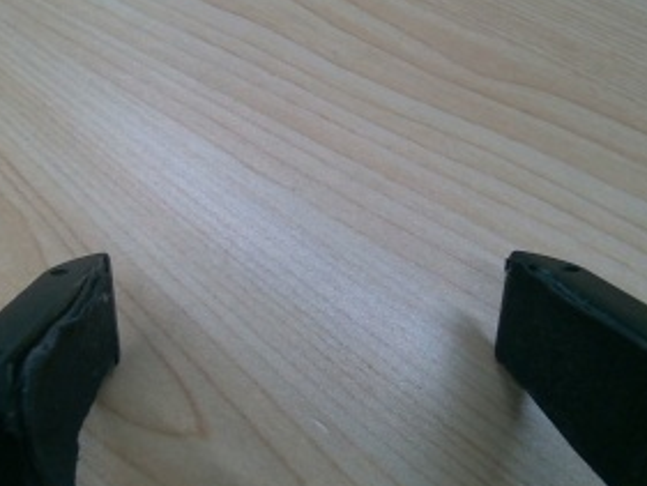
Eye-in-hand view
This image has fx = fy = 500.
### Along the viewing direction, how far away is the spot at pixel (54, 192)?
approx. 5 in

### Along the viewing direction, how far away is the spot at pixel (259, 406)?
approx. 4 in

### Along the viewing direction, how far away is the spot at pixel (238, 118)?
approx. 6 in

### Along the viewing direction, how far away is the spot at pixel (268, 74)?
approx. 6 in

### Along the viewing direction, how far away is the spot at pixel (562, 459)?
approx. 4 in

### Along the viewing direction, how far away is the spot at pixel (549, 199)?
approx. 6 in

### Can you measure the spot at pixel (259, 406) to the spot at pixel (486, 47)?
approx. 5 in

